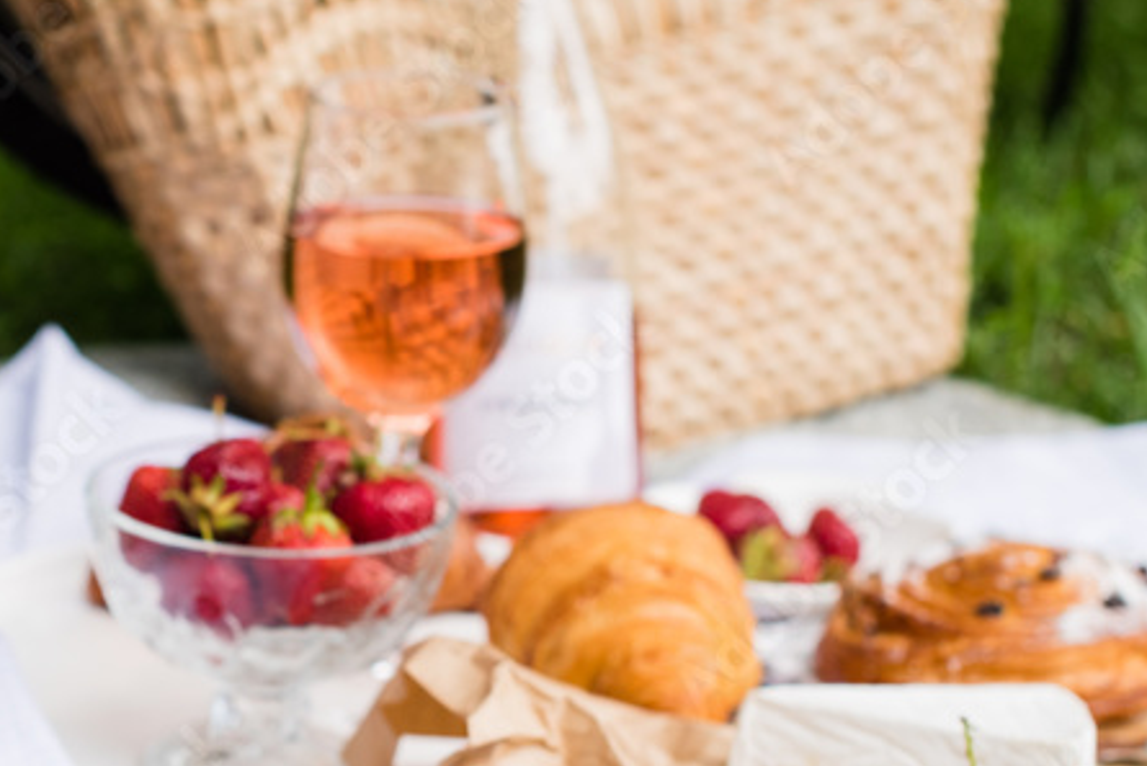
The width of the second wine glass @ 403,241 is 75 millimeters.
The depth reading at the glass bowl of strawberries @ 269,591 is 972 millimeters.
